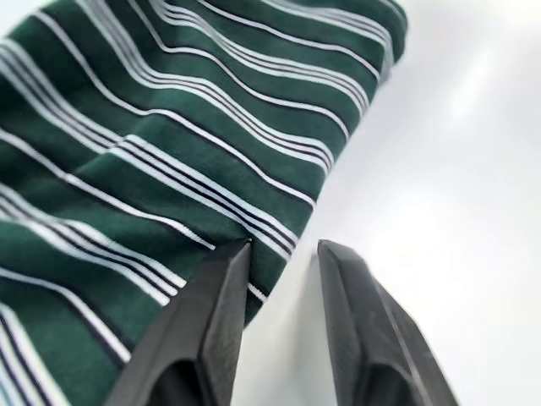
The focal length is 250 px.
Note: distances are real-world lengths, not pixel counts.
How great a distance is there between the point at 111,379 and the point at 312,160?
98 millimetres

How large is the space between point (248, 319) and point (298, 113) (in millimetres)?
87

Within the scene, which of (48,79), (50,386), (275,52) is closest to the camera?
(50,386)

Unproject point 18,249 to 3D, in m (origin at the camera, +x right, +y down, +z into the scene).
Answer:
(-0.079, 0.009, 0.078)

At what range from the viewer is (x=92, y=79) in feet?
0.341

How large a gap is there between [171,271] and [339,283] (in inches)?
2.19

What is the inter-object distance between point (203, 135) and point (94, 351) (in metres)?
0.079

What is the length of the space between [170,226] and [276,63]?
0.090 m

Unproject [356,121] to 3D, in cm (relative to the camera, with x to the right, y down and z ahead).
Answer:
(3.7, -4.6, 11.8)

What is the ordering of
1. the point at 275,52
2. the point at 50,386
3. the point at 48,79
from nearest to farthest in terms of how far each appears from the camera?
the point at 50,386
the point at 48,79
the point at 275,52

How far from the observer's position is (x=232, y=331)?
72mm

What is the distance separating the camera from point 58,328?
0.249 ft

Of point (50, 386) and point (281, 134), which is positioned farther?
point (281, 134)

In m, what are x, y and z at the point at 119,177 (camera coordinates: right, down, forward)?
(-0.056, -0.016, 0.092)

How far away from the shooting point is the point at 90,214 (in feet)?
0.284

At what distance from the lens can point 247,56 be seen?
0.121 meters

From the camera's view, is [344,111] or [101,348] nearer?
[101,348]

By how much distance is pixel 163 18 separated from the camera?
0.387 feet

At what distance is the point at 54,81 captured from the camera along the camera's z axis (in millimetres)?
98

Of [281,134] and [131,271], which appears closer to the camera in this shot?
[131,271]

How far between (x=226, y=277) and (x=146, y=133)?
66 mm

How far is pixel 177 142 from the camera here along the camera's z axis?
0.097 meters

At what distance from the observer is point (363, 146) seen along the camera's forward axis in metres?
0.131
